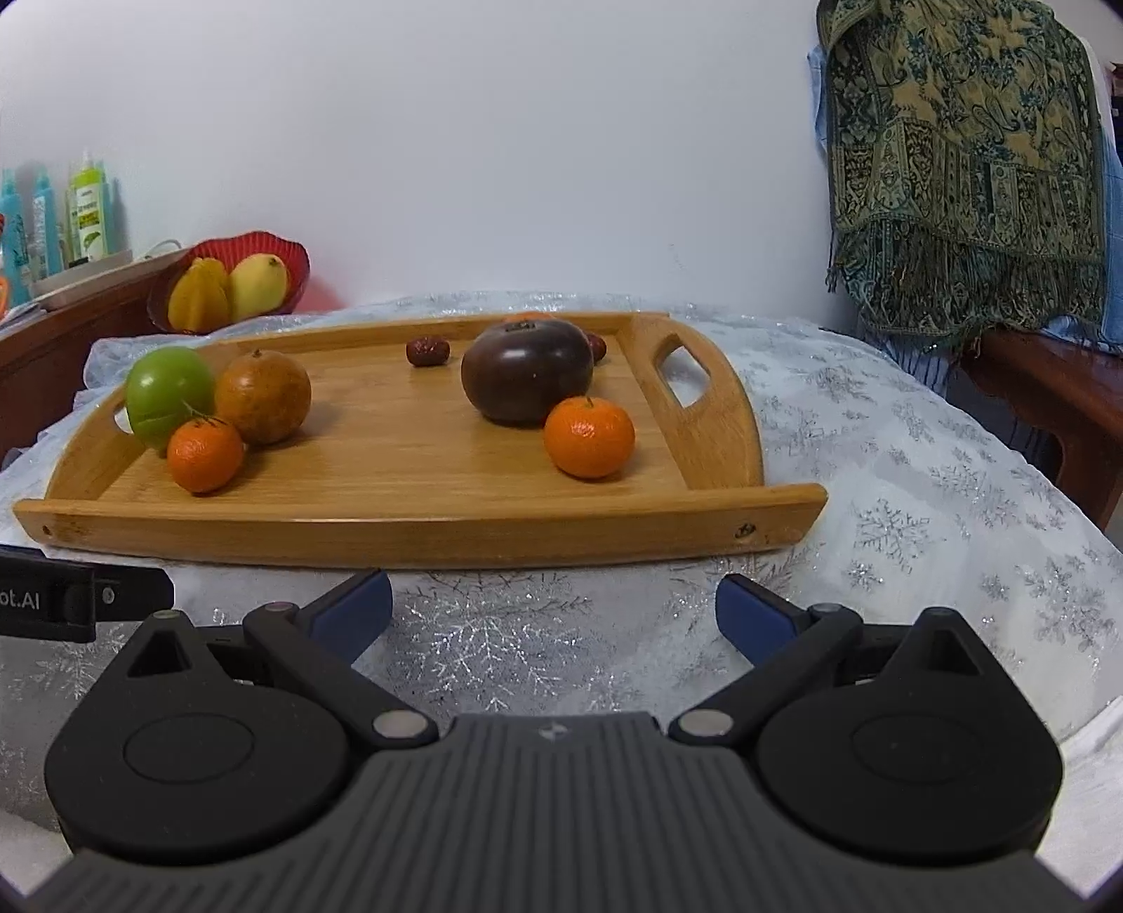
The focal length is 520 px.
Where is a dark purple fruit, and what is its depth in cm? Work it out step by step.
Pixel: (520, 369)
Opposite edges: (461, 372), (592, 372)
Size in pixels = 592 − 461 = 131 px
Real size ≈ 6.5 cm
Distance = focal length × real size / size in pixels = 520 × 6.5 / 131 = 25.8 cm
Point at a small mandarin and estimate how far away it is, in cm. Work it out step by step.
Pixel: (587, 435)
Opposite edges: (543, 437), (634, 437)
Size in pixels = 634 − 543 = 91 px
Real size ≈ 3.8 cm
Distance = focal length × real size / size in pixels = 520 × 3.8 / 91 = 21.7 cm
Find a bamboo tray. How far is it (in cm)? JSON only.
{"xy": [395, 473], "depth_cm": 22.5}
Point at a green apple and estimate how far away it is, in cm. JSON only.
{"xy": [169, 385], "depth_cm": 21.9}
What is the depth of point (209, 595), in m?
0.167
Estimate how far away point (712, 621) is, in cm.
16.1
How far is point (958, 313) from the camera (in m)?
0.520
